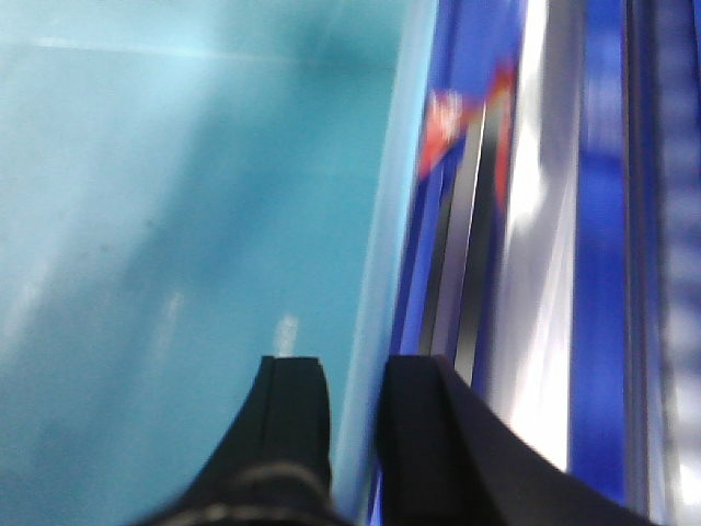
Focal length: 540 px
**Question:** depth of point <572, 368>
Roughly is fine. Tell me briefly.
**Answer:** Point <572, 368> is at a depth of 253mm.

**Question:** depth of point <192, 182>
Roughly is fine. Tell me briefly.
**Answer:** Point <192, 182> is at a depth of 218mm.

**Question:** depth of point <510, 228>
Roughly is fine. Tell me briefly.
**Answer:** Point <510, 228> is at a depth of 292mm.

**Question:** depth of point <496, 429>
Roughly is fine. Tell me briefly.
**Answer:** Point <496, 429> is at a depth of 89mm.

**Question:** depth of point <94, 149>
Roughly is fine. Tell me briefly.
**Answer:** Point <94, 149> is at a depth of 223mm.

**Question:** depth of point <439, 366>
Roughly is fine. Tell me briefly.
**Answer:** Point <439, 366> is at a depth of 113mm.

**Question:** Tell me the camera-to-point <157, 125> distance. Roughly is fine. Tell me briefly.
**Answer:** The distance between the lens and point <157, 125> is 223mm.

